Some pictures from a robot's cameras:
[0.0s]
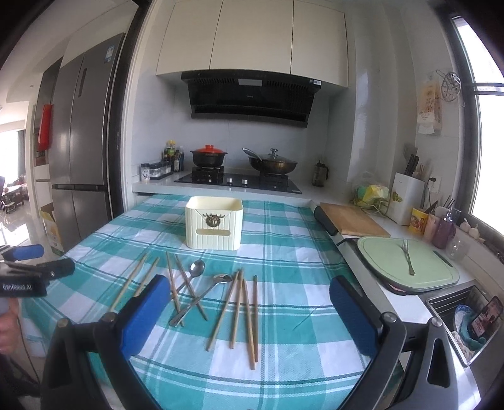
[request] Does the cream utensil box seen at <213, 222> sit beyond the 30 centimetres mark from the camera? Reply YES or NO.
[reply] YES
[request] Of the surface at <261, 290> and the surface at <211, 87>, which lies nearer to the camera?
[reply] the surface at <261, 290>
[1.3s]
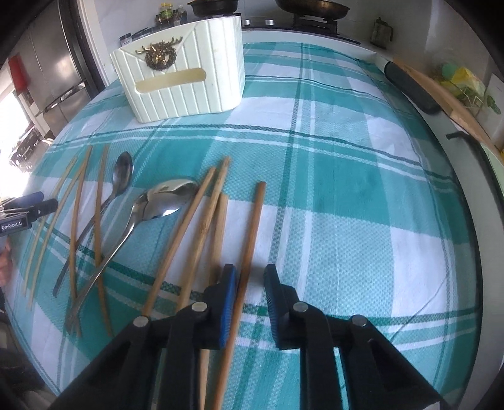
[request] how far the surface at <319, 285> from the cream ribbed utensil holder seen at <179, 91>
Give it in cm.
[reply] approx. 24.6 centimetres
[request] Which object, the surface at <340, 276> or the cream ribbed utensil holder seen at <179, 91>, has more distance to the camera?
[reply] the cream ribbed utensil holder seen at <179, 91>
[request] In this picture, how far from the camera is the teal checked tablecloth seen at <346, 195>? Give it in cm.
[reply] approx. 14.9 centimetres
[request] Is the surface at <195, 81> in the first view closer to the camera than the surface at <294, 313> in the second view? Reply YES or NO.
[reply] NO
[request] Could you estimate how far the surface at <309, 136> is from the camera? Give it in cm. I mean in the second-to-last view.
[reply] approx. 137.1 centimetres
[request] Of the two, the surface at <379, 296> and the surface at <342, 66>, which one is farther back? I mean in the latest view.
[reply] the surface at <342, 66>
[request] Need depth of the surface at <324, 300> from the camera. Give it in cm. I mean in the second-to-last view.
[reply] approx. 38.0 centimetres
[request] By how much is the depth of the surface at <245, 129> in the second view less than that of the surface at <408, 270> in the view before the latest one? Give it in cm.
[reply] 16.9 centimetres
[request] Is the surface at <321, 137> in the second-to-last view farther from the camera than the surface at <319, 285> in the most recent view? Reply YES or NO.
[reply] YES
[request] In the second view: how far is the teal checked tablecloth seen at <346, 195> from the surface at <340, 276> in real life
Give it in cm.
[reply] approx. 6.9 centimetres
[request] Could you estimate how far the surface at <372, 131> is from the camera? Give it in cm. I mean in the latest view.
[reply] approx. 19.1 centimetres
